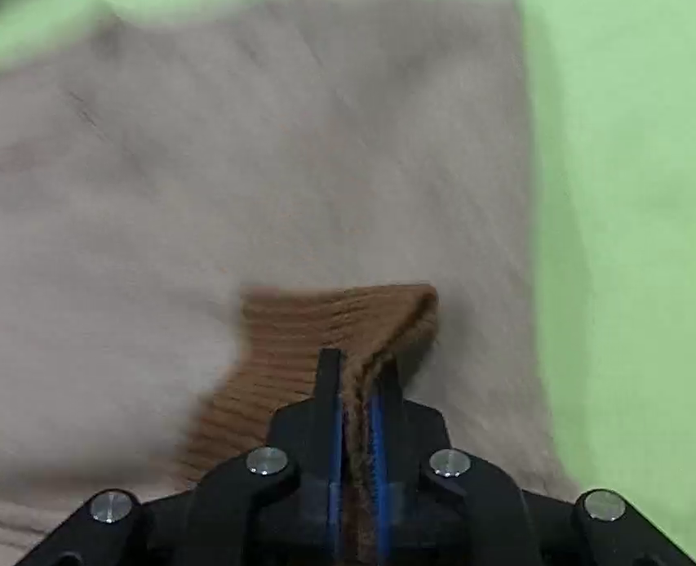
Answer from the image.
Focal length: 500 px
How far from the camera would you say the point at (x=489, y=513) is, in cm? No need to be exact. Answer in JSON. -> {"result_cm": 7}
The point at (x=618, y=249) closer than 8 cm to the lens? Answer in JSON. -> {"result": false}
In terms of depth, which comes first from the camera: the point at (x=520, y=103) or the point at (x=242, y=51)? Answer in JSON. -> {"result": "point at (x=520, y=103)"}
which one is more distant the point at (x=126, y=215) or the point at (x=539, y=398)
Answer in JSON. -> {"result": "point at (x=126, y=215)"}
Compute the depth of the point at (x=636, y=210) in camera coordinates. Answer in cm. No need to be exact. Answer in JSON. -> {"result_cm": 13}
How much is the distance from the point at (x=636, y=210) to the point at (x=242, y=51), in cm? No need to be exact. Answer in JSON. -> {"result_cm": 16}
